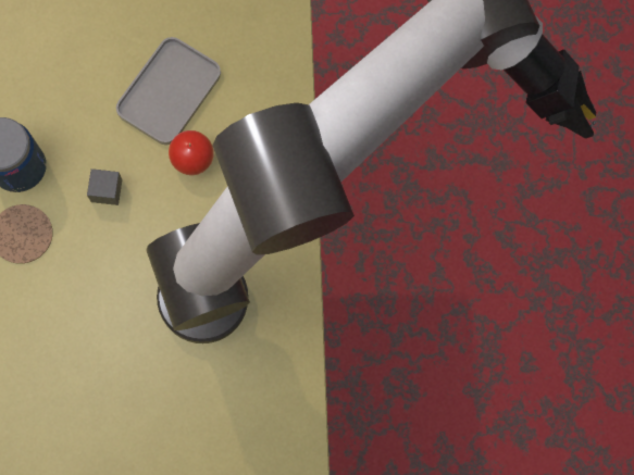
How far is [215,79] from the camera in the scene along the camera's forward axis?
1.329 metres

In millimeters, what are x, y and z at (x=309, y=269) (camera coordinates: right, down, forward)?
(-11, 47, 1289)

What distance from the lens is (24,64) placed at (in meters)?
1.320

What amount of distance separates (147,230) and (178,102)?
20.7cm

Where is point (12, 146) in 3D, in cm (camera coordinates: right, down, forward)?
(-41.8, -12.5, 117.8)

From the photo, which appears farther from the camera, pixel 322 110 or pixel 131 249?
pixel 131 249

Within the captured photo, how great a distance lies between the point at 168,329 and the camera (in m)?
1.250

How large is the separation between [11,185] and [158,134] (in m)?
0.227

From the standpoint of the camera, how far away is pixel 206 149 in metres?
1.259

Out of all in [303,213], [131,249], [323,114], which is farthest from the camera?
[131,249]

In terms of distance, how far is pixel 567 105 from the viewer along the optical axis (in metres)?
1.024

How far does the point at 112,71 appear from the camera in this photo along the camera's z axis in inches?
52.39

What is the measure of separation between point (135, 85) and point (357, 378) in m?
1.108

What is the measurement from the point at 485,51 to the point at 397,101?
0.613ft

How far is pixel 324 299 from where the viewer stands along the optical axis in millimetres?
2218

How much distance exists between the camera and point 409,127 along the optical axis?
2.346 m

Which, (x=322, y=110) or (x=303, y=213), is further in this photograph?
(x=322, y=110)

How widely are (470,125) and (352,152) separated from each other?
5.333ft

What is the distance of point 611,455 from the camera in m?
2.195

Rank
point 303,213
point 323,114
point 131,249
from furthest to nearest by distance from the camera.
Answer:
point 131,249 → point 323,114 → point 303,213

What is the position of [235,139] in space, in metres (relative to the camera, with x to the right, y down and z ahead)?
(-0.072, -0.086, 0.759)

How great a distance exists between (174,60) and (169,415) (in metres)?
0.543

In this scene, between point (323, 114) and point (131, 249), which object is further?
point (131, 249)
